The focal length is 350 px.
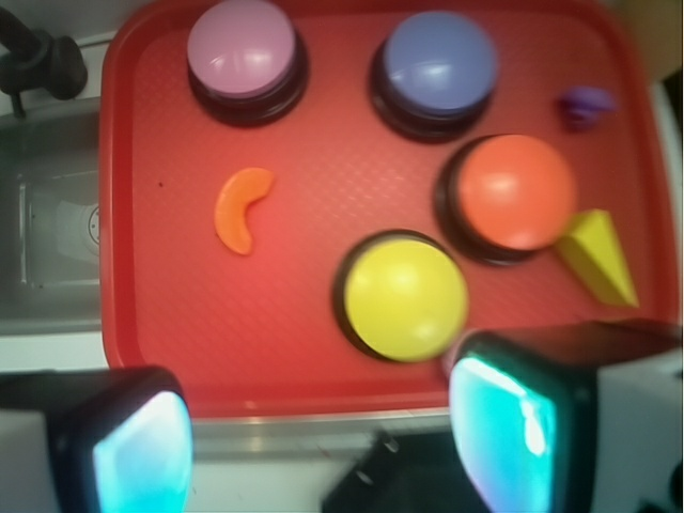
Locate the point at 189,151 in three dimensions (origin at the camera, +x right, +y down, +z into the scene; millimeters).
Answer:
(-98, -80, 251)

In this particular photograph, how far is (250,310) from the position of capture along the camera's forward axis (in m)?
0.244

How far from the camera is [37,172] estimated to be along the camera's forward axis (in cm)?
25.6

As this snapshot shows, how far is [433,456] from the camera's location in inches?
8.45

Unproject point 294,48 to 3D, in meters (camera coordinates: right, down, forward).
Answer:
(-0.020, -0.142, 0.230)

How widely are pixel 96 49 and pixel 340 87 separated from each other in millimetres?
197

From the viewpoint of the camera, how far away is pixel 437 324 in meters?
0.212

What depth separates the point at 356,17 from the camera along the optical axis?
0.257 meters

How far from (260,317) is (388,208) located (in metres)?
0.117

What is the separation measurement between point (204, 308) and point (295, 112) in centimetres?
15.4

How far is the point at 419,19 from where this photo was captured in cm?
22.2

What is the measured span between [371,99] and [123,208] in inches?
7.62

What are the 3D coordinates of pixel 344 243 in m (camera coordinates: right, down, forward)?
(0.014, -0.013, 0.247)

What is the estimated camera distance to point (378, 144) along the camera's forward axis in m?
0.251

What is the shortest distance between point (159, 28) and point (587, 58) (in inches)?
13.14

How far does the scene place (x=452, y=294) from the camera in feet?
0.698

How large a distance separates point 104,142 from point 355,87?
18.5 centimetres

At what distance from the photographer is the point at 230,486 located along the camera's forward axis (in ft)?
0.780
